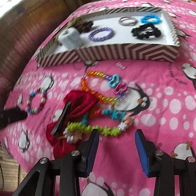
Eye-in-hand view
- 40 centimetres — is the red bow located at x=77, y=106 closer than that to the camera? True or false?
- true
- What's the distance from my viewpoint to the spot at x=63, y=133 in cm?
- about 13.5 centimetres
- what's the real distance the spot at x=63, y=133 to the spot at x=27, y=120
Measure in cm.
- about 13.7 centimetres
- For this image, determine the depth of the spot at x=77, y=33. Measure in cm.
- about 22.9 centimetres
- Of the spot at x=96, y=74 and the spot at x=97, y=138, which lies nearer to the camera?
- the spot at x=97, y=138
- What's the depth of the spot at x=27, y=120 in this frame in cm?
- about 20.9 centimetres
